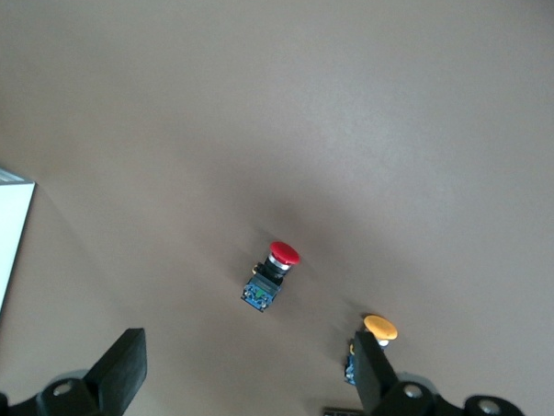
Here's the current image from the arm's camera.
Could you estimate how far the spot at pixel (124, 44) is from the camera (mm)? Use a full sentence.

Seen from the camera, the spot at pixel (124, 44) lies at a depth of 433 millimetres.

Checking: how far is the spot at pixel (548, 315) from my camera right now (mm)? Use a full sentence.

From the viewpoint of this photo, the spot at pixel (548, 315) is 389 millimetres away.

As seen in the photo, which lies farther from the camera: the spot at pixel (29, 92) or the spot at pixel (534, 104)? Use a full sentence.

Between the spot at pixel (534, 104) and the spot at pixel (29, 92), the one that lies farther from the camera is the spot at pixel (29, 92).

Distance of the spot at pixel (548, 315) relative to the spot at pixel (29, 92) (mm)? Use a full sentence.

The estimated distance from the spot at pixel (548, 315) to the spot at pixel (29, 92) is 684 millimetres.

